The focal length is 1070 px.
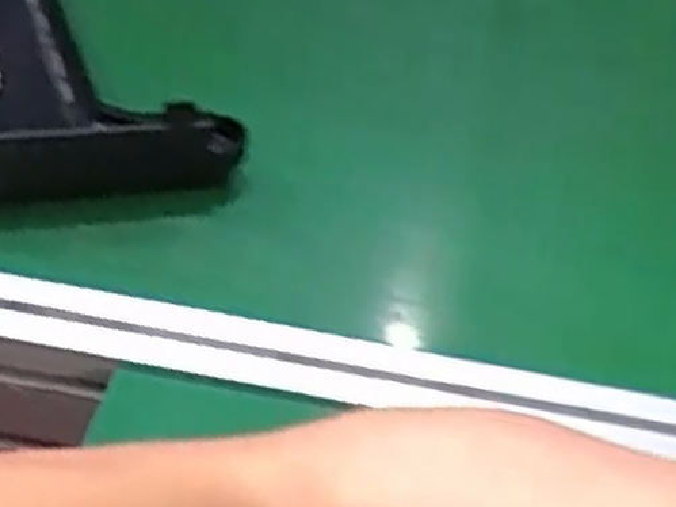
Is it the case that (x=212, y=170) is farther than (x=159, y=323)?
Yes

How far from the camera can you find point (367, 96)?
1310 mm

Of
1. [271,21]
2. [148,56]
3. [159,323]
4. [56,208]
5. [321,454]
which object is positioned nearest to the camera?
[321,454]

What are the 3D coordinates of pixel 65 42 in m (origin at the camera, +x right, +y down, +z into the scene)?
(-0.165, -0.128, 0.641)

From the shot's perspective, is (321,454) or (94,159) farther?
(94,159)

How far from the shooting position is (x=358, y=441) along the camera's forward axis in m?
0.238

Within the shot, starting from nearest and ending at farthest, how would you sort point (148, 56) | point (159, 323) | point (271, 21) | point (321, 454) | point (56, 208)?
point (321, 454) < point (159, 323) < point (56, 208) < point (271, 21) < point (148, 56)

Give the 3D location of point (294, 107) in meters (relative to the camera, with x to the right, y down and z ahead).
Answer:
(-0.055, -0.185, 1.351)

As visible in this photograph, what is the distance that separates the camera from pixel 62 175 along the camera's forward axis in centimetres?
51.9

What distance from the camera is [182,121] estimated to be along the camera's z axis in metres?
0.537

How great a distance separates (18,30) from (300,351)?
0.351 metres

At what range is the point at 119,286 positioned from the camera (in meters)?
0.479

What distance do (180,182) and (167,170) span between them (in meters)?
0.011

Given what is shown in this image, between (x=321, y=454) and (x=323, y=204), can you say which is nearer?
(x=321, y=454)

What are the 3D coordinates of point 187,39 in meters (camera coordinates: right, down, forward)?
(-0.188, -0.266, 1.323)

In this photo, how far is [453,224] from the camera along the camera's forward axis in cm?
139.8

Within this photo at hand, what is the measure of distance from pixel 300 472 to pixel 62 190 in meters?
0.327

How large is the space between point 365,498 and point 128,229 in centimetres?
32.9

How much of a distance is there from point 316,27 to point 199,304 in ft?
2.565

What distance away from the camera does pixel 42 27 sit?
0.664 m

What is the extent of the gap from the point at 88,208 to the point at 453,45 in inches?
25.99

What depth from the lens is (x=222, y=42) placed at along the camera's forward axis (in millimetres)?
1300

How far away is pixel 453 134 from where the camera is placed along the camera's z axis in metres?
1.284
